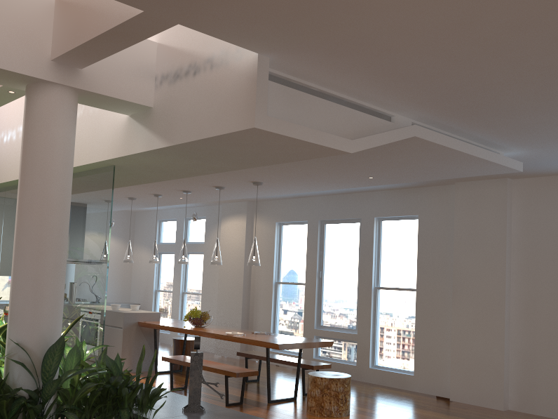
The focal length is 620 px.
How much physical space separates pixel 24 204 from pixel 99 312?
4.66 feet

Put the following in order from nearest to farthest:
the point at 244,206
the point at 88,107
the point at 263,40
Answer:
the point at 263,40 → the point at 88,107 → the point at 244,206

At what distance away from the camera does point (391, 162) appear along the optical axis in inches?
229

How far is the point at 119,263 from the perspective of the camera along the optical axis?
43.8 feet

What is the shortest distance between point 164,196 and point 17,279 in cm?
537

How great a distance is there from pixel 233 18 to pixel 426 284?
5.74 meters

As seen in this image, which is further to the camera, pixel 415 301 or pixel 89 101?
pixel 415 301

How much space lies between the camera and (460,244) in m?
7.71

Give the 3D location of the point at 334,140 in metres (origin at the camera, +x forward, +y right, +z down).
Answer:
(4.11, 0.36, -0.46)

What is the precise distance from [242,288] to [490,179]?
4.77 m

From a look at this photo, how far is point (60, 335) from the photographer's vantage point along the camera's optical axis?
13.1ft

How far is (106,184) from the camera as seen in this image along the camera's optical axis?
5.18m

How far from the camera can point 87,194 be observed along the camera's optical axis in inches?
213

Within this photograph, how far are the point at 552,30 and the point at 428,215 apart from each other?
5211 millimetres

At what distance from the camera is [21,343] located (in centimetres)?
381

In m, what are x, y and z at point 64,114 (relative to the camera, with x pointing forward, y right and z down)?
(4.03, -1.38, -0.61)

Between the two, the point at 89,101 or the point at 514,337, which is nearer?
the point at 89,101

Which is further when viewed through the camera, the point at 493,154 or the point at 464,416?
the point at 464,416

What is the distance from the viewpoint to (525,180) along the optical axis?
734 centimetres

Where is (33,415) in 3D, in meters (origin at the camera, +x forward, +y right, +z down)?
(3.67, -1.47, 1.23)

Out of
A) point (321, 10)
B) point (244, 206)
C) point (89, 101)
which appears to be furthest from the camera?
point (244, 206)

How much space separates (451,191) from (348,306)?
2.33 m

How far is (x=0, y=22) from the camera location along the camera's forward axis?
377 cm
